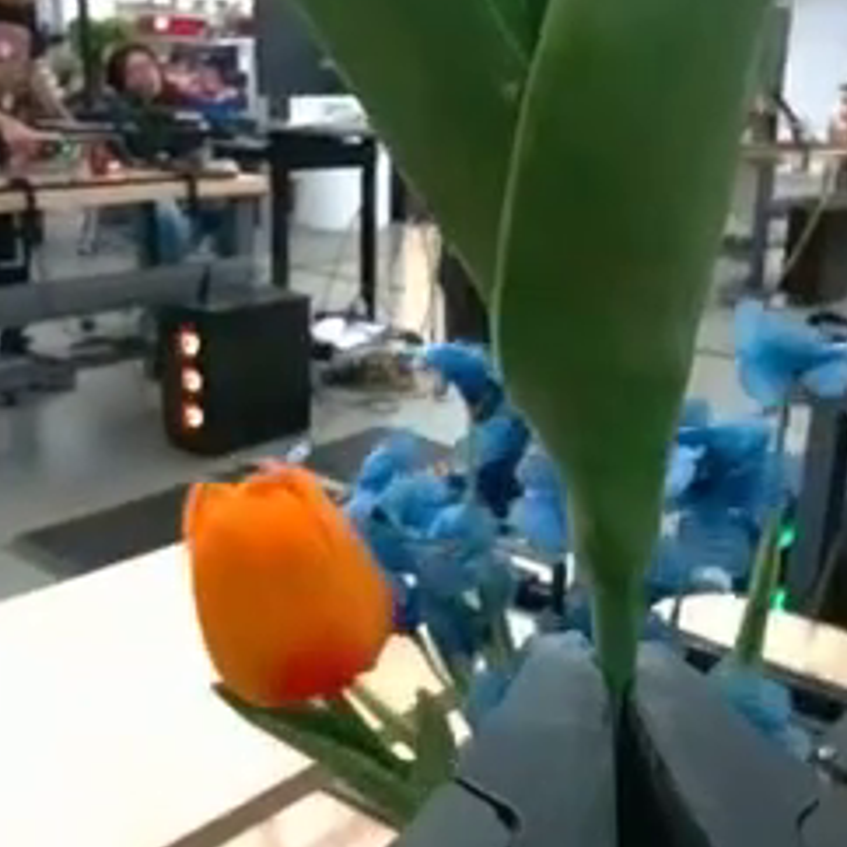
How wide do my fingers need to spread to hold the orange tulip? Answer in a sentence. My estimate is 3.2 cm.
